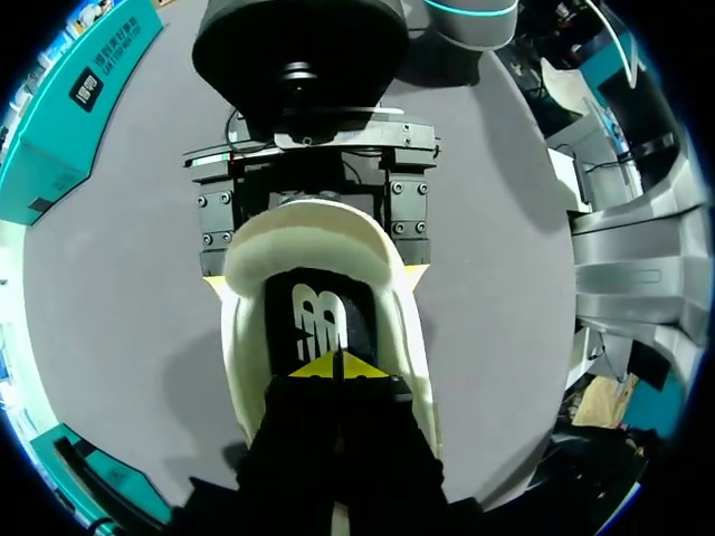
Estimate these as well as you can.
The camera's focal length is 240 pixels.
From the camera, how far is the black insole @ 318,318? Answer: approx. 4.8 inches
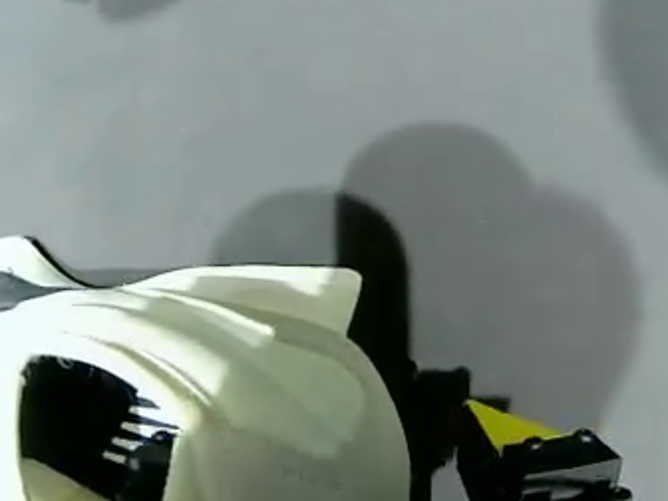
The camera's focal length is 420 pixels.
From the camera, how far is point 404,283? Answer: approx. 5.8 inches
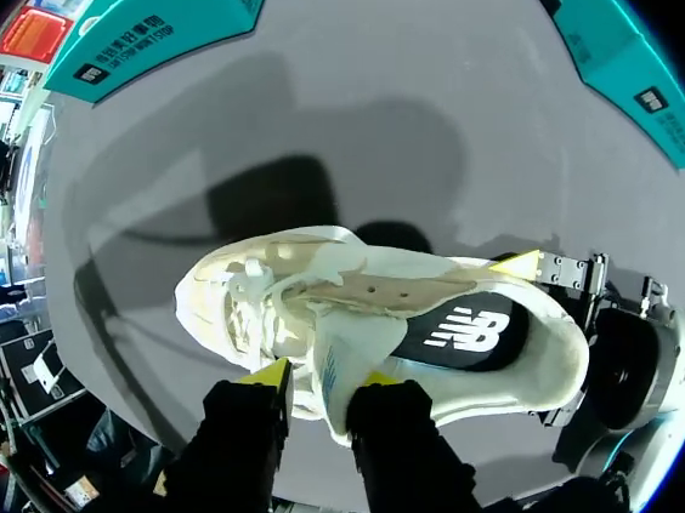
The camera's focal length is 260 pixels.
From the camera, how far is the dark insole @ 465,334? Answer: approx. 6.0 inches
